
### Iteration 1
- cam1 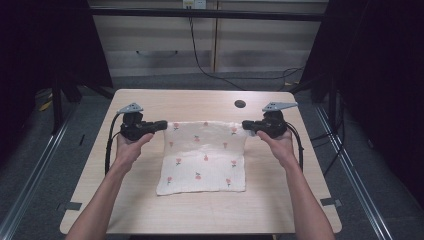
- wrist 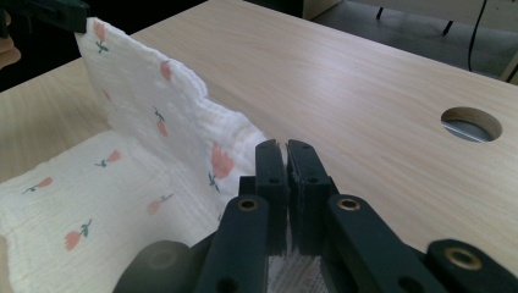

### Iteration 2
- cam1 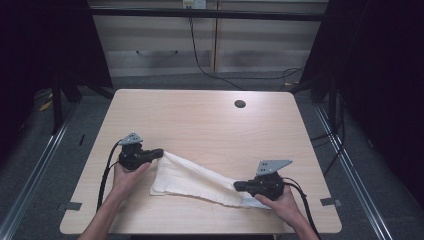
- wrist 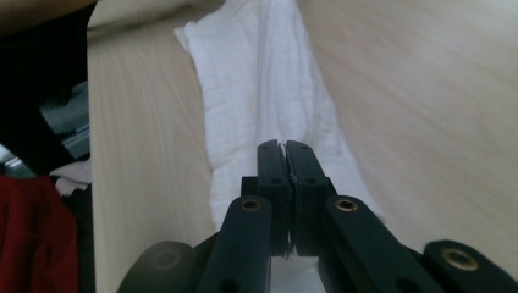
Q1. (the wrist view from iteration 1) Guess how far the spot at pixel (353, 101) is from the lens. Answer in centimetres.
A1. 29.9 cm

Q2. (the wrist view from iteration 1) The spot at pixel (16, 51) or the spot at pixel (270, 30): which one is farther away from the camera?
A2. the spot at pixel (270, 30)

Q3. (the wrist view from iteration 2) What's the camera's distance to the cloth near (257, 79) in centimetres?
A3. 21.5 cm

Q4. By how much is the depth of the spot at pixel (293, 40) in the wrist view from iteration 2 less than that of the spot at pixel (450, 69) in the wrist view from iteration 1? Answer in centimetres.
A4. 9.7 cm

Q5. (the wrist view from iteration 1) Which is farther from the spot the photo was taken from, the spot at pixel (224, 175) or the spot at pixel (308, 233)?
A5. the spot at pixel (224, 175)

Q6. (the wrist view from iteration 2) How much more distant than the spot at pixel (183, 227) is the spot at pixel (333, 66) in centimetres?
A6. 6.0 cm

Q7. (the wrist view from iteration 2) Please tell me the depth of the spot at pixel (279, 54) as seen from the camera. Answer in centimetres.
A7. 20.6 cm

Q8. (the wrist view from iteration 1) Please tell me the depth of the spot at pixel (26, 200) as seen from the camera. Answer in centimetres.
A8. 27.3 cm

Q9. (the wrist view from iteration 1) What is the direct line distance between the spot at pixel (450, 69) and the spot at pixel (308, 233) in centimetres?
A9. 33.7 cm

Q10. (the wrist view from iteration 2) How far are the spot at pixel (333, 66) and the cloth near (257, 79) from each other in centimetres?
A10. 6.5 cm

